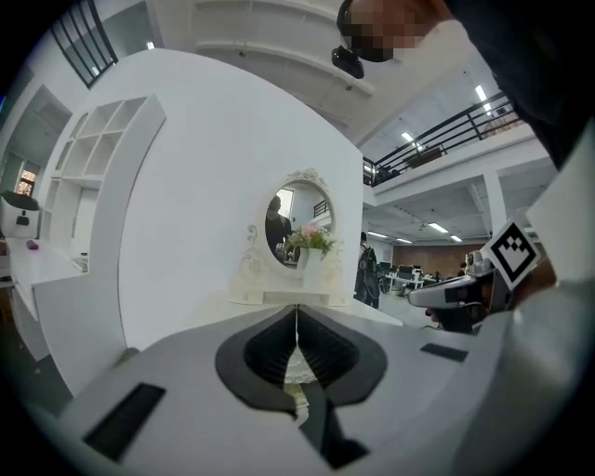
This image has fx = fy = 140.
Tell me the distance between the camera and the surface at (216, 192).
71.7 centimeters
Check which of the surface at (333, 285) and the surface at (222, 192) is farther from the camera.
the surface at (333, 285)
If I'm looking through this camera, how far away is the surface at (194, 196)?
67.7 centimeters
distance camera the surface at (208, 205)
70.3 centimeters
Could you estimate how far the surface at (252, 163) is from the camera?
77.7 centimeters
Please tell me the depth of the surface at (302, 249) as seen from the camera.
89.0 centimeters
